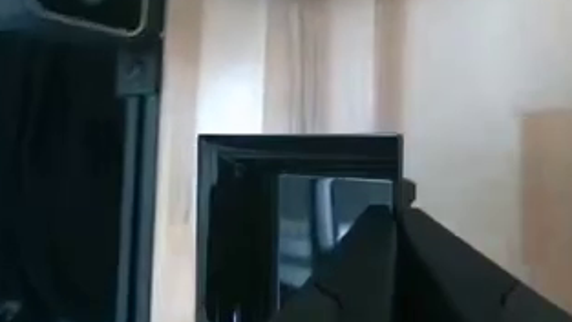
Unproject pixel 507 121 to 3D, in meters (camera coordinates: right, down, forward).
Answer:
(0.055, -0.010, 0.141)

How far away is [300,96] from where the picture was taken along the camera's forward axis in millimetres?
186

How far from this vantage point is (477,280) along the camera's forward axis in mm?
74

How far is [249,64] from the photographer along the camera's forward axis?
0.202 m

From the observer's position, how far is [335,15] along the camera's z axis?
179 mm

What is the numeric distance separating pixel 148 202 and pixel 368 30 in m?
0.114

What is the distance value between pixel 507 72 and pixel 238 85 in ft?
0.314

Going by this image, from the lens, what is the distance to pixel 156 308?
230 millimetres

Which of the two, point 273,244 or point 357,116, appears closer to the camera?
point 273,244

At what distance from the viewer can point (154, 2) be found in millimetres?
226

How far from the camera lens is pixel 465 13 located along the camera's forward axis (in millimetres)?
150

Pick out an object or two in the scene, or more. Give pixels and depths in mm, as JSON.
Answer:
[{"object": "small square plate", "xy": [298, 236], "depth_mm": 136}]

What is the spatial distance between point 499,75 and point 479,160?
0.022m

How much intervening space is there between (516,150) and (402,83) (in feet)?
0.123

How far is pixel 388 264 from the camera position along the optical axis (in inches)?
3.16

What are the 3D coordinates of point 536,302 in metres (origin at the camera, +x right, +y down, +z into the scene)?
(0.029, 0.017, 0.067)

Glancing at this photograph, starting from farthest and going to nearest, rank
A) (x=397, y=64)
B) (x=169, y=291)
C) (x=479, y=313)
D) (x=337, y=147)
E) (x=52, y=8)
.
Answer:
(x=169, y=291), (x=52, y=8), (x=397, y=64), (x=337, y=147), (x=479, y=313)

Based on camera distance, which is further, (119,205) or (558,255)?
(119,205)
